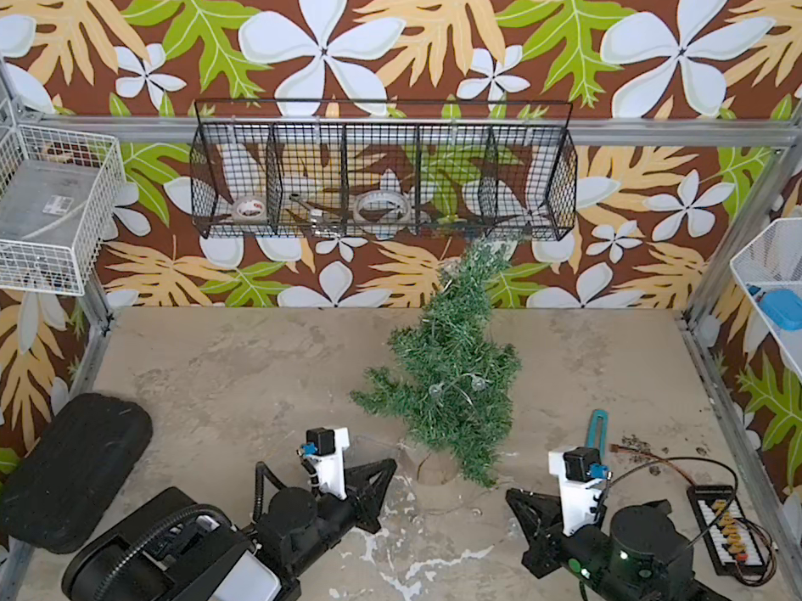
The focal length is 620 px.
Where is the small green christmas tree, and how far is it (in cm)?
(449, 388), 78.4 cm
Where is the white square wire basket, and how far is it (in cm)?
(33, 206), 87.5 cm
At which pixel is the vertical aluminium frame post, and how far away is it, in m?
(789, 156), 0.977 m
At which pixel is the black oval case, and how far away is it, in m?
(62, 489), 0.911 m
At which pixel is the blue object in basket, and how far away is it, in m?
(785, 306), 0.881 m
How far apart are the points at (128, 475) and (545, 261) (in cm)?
84.0
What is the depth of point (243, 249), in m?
1.165
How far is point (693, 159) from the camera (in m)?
1.014
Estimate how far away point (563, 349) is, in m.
1.181
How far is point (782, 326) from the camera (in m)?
0.863
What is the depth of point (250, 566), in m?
0.619
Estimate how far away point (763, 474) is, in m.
1.069
